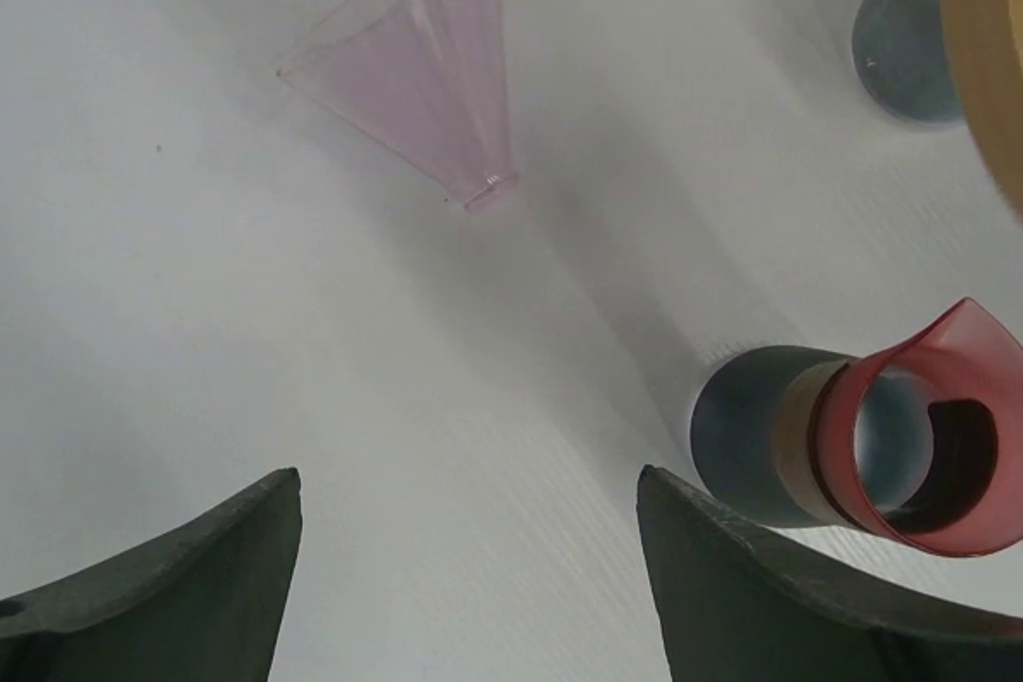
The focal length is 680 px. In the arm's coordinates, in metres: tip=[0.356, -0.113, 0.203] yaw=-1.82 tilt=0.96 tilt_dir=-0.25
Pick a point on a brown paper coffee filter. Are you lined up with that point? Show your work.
Brown paper coffee filter: pixel (982, 11)
Where the gripper would land, going straight down: (473, 464)
Gap right in the image ≈ 0.094 m
Gap up in the image ≈ 0.086 m
Image right, in the arm's axes = (cos(yaw), sin(yaw)) = (cos(-1.82), sin(-1.82)) = (-0.247, -0.969)
Image up, in the arm's axes = (-sin(yaw), cos(yaw)) = (0.969, -0.247)
Move = gap right × image right + gap up × image up = 0.094 × (-0.247, -0.969) + 0.086 × (0.969, -0.247) = (0.060, -0.112) m
New position = tip + move = (0.356, -0.113) + (0.060, -0.112) = (0.416, -0.225) m
Length of the move = √(0.060² + (-0.112)²) = 0.127 m
Lined up (within 0.02 m)? 0.127 ≥ 0.02, so no
